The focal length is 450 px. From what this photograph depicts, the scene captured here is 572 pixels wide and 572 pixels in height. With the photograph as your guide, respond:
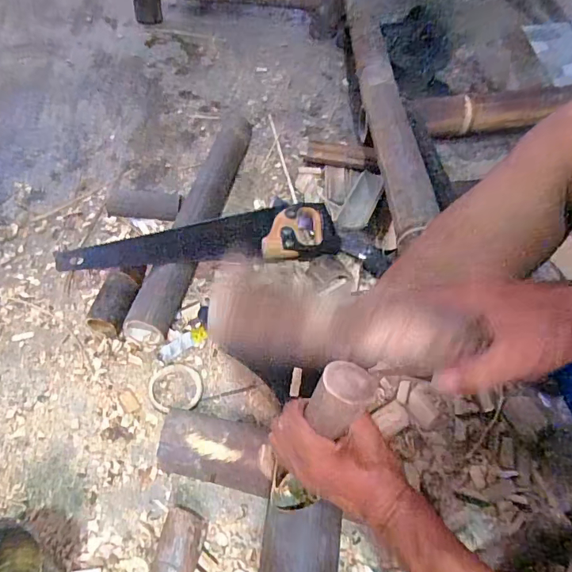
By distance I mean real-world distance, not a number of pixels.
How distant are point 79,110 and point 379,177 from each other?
0.682m

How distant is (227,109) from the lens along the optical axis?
1051 millimetres

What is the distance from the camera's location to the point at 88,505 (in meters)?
0.503

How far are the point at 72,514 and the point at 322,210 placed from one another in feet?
2.003

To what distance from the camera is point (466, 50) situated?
4.137 ft

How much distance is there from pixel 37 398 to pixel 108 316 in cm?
15.1

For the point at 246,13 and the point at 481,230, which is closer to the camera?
the point at 481,230

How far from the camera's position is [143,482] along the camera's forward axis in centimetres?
52.9

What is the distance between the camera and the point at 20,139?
912 mm

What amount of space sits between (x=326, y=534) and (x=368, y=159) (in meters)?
0.704

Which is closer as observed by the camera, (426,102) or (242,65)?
(426,102)

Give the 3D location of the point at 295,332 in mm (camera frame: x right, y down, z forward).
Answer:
(5, 31, 291)

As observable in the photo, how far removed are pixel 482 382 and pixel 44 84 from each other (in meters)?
1.201

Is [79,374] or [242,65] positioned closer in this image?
[79,374]

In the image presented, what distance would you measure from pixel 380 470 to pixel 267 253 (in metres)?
0.428

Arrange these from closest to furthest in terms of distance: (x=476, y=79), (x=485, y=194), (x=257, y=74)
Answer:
(x=485, y=194)
(x=257, y=74)
(x=476, y=79)

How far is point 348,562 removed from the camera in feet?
1.677

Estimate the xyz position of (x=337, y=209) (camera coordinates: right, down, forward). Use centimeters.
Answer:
(8.7, -13.8, 84.6)

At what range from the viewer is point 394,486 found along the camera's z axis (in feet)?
1.274

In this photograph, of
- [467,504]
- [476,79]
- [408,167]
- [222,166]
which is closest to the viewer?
[467,504]

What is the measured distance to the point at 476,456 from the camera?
609 mm

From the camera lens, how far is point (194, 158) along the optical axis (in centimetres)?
96.5

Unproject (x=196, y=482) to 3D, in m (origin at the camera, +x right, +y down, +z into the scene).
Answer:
(-0.115, 0.248, 0.539)
